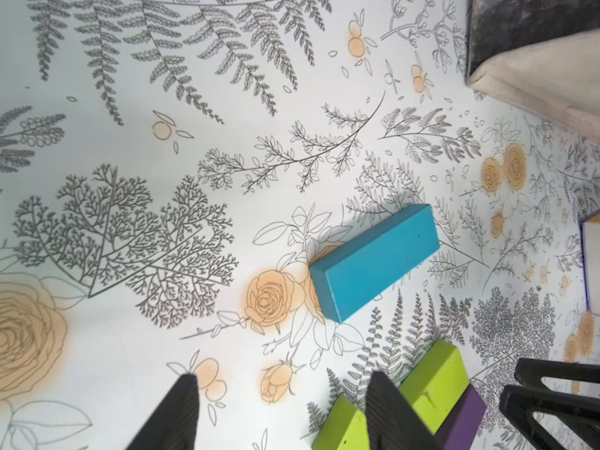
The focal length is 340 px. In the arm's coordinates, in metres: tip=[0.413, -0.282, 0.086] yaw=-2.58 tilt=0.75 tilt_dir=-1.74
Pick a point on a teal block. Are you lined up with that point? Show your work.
Teal block: at (374, 263)
Spot straight below the gripper: (201, 328)
Gap right in the picture ≈ 0.092 m
Gap up in the picture ≈ 0.022 m
Picture right, in the arm's axes = (cos(yaw), sin(yaw)) = (cos(-2.58), sin(-2.58)) = (-0.846, -0.533)
Picture up, in the arm's axes = (-sin(yaw), cos(yaw)) = (0.533, -0.846)
Move = gap right · picture right + gap up · picture up = 0.092 · (-0.846, -0.533) + 0.022 · (0.533, -0.846) = (-0.066, -0.068) m
New position = tip + move = (0.413, -0.282) + (-0.066, -0.068) = (0.347, -0.350) m
Length of the move = √((-0.066)² + (-0.068)²) = 0.095 m
Lined up (within 0.02 m)? 0.095 ≥ 0.02, so no
